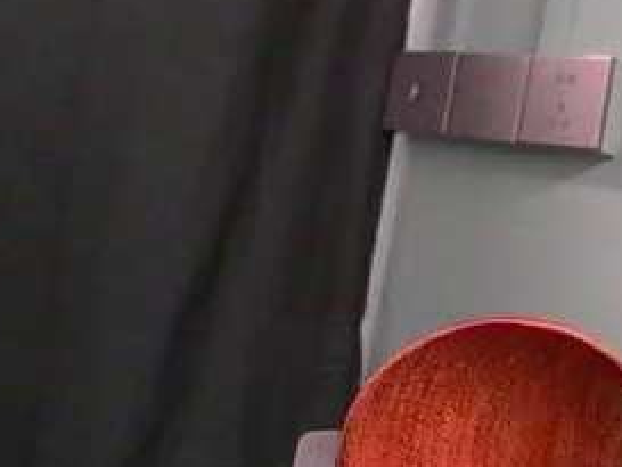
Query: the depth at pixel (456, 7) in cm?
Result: approximately 92.7 cm
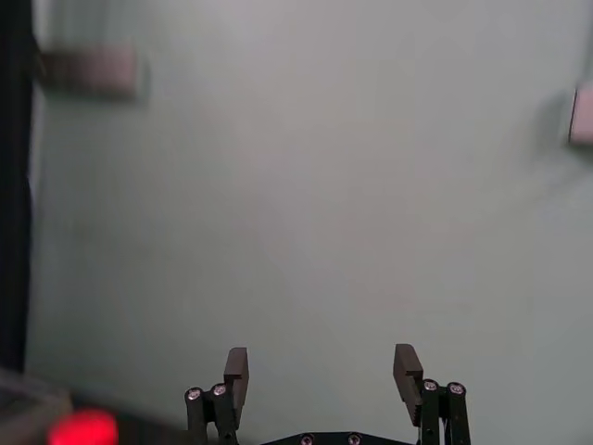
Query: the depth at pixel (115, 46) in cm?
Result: approximately 78.1 cm
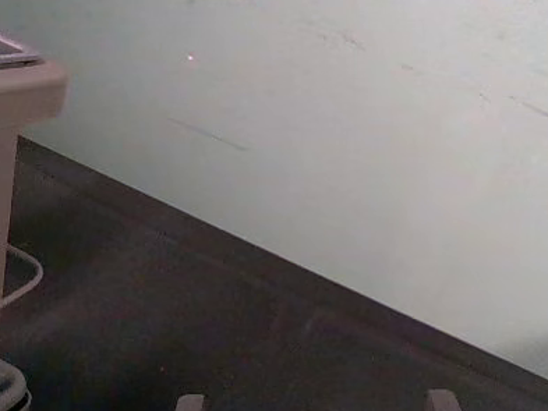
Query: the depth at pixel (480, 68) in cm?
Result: approximately 61.3 cm
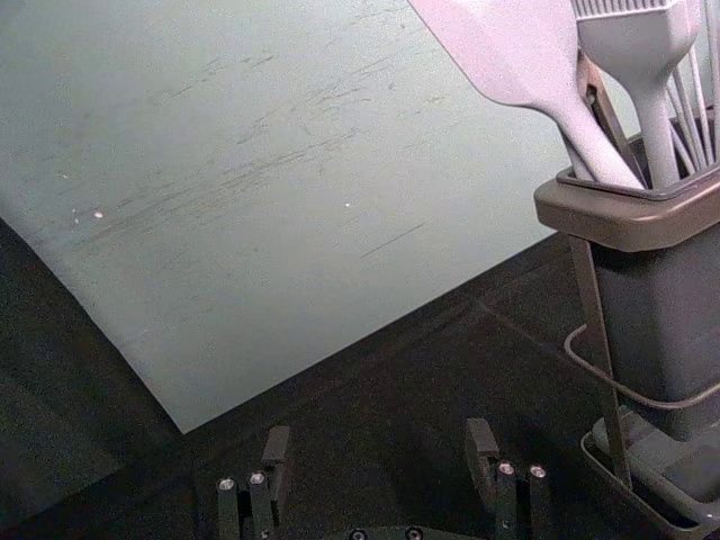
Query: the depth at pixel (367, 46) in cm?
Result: approximately 63.4 cm
